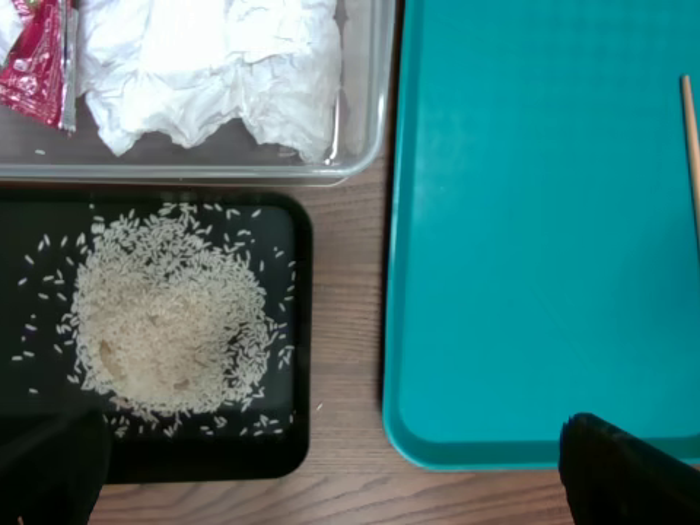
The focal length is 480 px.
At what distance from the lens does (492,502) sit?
37.9cm

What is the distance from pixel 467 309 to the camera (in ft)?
1.15

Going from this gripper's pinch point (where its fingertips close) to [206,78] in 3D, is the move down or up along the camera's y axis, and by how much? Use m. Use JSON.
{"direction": "up", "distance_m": 0.143}

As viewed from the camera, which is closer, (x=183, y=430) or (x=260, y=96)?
(x=260, y=96)

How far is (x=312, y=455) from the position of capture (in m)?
0.35

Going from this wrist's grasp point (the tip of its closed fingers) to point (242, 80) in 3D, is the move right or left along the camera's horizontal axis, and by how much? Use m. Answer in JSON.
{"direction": "left", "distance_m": 0.062}

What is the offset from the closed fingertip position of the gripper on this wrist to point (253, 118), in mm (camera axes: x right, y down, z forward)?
(-56, -123, 196)

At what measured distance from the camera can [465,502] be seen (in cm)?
37.6

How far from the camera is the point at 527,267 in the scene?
351 mm

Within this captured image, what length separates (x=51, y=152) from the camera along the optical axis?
29.6cm

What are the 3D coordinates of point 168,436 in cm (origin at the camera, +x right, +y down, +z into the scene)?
(-13.0, 12.5, 33.4)

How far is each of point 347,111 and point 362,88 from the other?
0.059ft

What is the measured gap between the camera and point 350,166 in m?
0.32

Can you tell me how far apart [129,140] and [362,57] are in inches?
6.15

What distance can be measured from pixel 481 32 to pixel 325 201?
0.16m

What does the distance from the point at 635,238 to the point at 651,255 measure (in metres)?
0.02

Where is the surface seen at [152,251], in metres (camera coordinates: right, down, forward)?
(-0.132, -0.007, 0.312)

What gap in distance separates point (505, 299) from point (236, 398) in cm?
20.8

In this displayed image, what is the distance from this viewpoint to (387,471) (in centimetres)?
36.3

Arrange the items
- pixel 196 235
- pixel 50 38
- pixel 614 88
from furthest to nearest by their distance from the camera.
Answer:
1. pixel 614 88
2. pixel 196 235
3. pixel 50 38

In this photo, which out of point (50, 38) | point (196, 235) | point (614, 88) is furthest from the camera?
point (614, 88)

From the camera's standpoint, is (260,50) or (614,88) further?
(614,88)

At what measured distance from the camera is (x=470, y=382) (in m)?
0.36

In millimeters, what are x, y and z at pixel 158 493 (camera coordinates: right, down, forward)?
(-141, 170, 342)

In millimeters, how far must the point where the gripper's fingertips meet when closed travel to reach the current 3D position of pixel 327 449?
280

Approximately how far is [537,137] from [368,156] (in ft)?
0.41

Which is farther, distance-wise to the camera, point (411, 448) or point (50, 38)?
point (411, 448)
